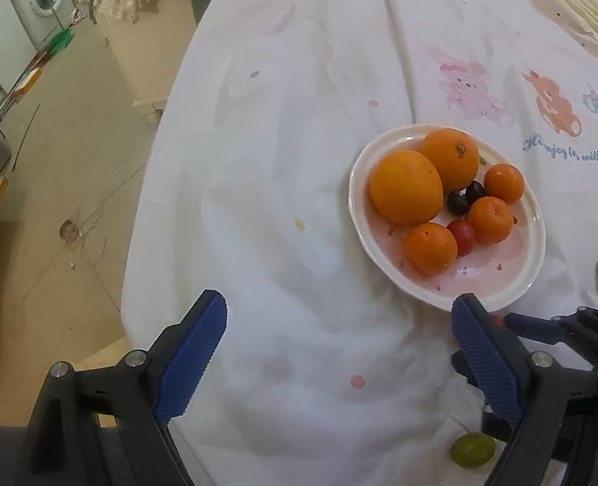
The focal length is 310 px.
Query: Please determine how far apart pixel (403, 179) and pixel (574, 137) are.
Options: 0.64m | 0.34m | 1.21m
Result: 0.34m
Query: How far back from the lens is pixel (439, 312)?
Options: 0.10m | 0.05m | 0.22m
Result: 0.22m
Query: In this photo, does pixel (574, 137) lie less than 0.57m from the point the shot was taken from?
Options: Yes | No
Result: Yes
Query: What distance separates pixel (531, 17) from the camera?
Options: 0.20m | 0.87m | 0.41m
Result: 0.41m
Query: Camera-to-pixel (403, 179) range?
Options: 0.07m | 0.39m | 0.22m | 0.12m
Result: 0.22m
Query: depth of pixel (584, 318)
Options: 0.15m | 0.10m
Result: 0.15m
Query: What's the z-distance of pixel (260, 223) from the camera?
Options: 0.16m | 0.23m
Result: 0.23m
